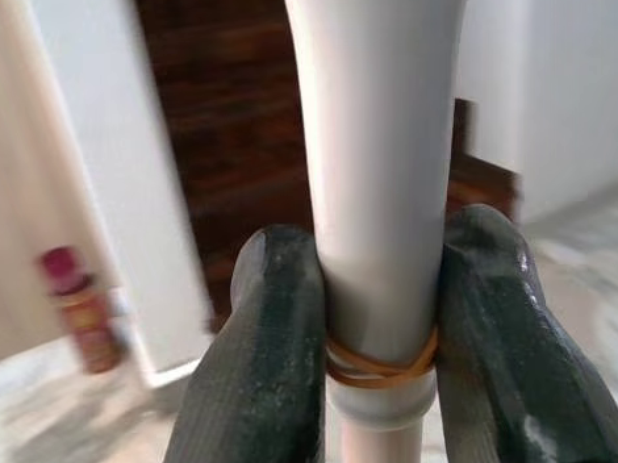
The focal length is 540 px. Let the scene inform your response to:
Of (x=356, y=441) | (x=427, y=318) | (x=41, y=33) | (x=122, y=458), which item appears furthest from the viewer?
(x=122, y=458)

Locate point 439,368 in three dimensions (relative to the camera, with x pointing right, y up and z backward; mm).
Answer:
(21, -22, -84)

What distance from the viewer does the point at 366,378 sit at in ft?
0.297

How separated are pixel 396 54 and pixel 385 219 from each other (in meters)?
0.023

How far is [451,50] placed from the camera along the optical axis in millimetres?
67

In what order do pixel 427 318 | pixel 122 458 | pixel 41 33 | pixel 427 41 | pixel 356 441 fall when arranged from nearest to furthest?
1. pixel 427 41
2. pixel 427 318
3. pixel 356 441
4. pixel 41 33
5. pixel 122 458

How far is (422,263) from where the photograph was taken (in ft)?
0.264

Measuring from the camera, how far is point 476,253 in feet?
0.261

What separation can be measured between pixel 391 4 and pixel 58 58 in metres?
0.884

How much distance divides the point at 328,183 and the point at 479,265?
2.5 centimetres

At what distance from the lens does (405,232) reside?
76 mm

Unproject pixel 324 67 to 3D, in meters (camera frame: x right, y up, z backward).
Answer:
(0.002, 0.021, -0.067)

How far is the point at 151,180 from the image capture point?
3.026ft

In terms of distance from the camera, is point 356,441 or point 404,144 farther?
point 356,441

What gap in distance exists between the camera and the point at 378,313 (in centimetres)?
8.3

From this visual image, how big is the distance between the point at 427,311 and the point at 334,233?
0.068ft

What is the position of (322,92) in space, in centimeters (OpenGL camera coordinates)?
(0.2, 1.8, -6.9)

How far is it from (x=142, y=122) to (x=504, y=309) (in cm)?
89.1

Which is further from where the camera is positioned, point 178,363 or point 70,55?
point 178,363

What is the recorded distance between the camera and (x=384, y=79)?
6.5 cm

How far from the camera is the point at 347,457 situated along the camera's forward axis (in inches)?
4.52

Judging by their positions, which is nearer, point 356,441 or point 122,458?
point 356,441
